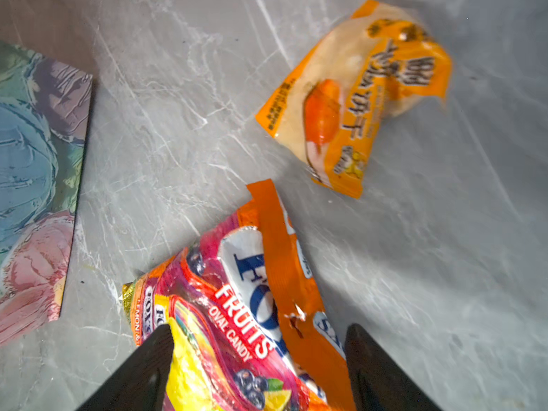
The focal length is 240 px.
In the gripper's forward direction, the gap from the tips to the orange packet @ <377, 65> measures 0.060 metres.
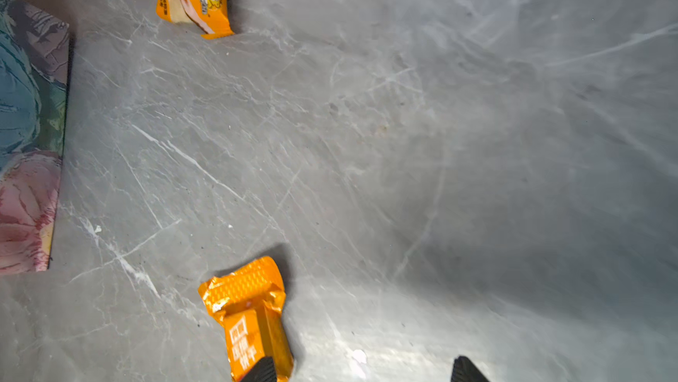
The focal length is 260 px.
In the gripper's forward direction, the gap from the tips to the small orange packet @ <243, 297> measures 0.078 metres.
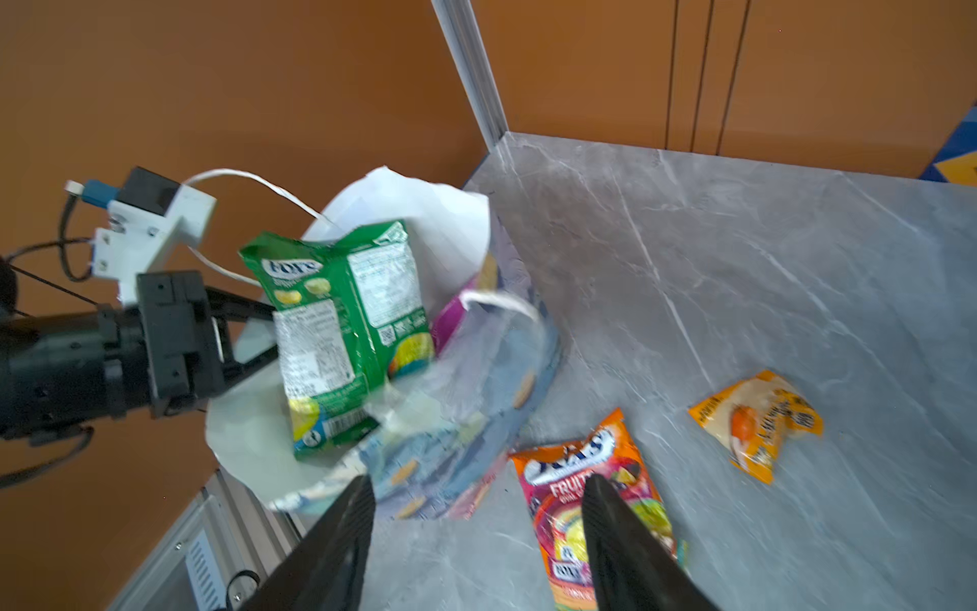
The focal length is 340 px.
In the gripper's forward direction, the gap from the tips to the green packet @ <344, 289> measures 0.154 metres.
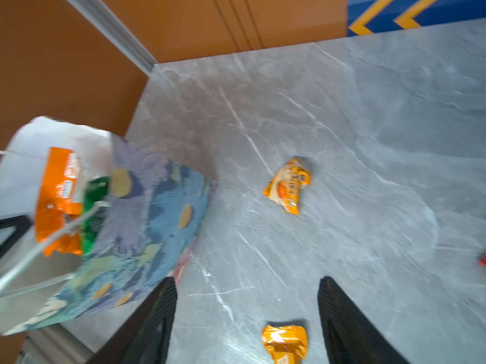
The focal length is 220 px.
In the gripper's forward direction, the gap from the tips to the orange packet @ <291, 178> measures 0.268 metres.
